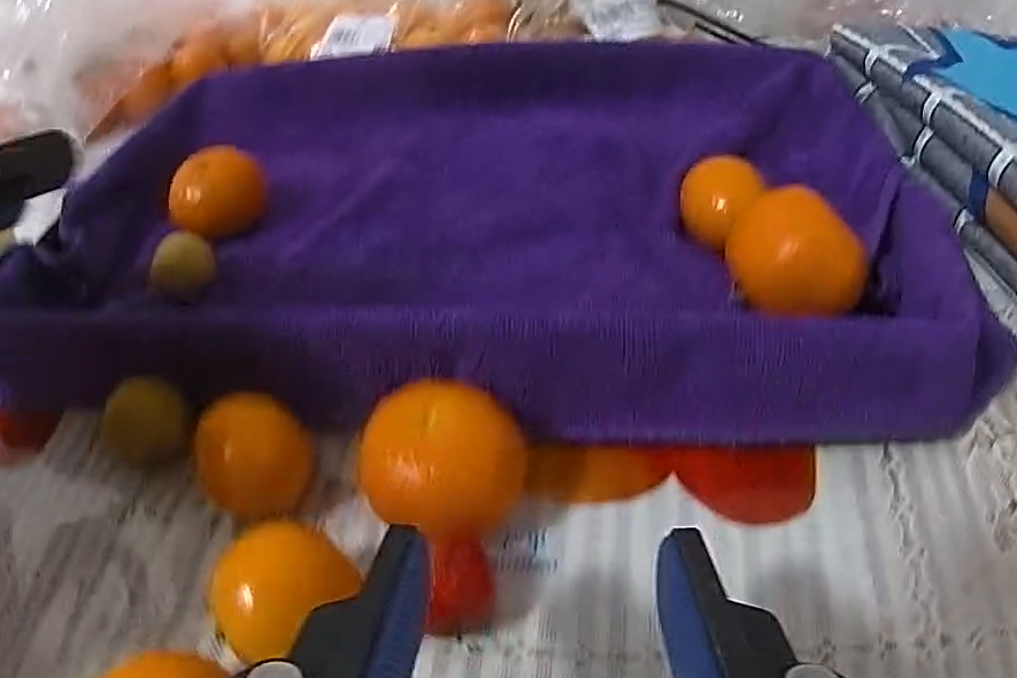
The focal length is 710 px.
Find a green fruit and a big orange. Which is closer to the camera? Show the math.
Green fruit: at (143, 416), depth: about 18.3 cm
Big orange: at (444, 457), depth: about 15.7 cm
Compare the depths: 15.7 < 18.3
Answer: big orange
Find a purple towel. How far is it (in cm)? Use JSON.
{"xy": [469, 214], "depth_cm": 26.8}
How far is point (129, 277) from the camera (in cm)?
25.7
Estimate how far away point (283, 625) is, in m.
0.132
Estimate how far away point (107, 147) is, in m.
0.372
